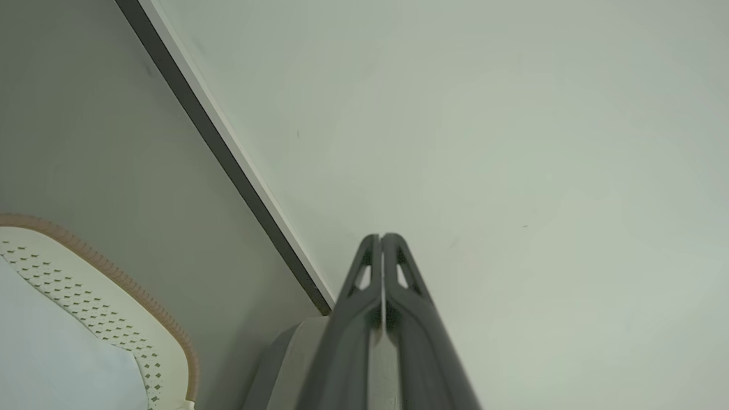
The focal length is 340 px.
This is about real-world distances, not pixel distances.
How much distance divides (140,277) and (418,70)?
555mm

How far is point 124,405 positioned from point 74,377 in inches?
2.77

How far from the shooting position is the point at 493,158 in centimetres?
65.2

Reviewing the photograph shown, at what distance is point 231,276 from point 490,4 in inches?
26.63

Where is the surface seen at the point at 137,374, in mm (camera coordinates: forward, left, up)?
(424, 291, -217)

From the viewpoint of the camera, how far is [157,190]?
58.3 centimetres

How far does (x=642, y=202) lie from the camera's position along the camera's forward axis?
66.2 centimetres

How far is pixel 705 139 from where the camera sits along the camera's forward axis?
576 mm

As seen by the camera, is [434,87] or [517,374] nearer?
[434,87]

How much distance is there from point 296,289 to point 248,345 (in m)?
0.23

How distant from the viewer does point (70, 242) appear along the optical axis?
0.31 m

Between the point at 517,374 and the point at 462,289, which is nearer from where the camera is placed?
the point at 462,289

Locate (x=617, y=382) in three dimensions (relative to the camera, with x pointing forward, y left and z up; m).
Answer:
(1.029, -0.817, -0.575)

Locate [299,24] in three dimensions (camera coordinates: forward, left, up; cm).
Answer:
(56.1, 10.5, 29.4)

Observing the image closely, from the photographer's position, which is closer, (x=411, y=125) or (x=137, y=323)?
(x=137, y=323)

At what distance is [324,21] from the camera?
0.55m

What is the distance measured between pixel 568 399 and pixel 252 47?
1412mm

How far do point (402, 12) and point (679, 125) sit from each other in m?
0.52

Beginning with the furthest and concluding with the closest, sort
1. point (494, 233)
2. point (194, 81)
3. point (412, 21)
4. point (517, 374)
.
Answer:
point (517, 374) → point (494, 233) → point (194, 81) → point (412, 21)

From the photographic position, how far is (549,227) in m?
0.73

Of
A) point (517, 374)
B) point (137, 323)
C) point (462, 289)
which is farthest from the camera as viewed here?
point (517, 374)

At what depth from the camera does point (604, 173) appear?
63.9cm

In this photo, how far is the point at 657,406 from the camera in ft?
3.55
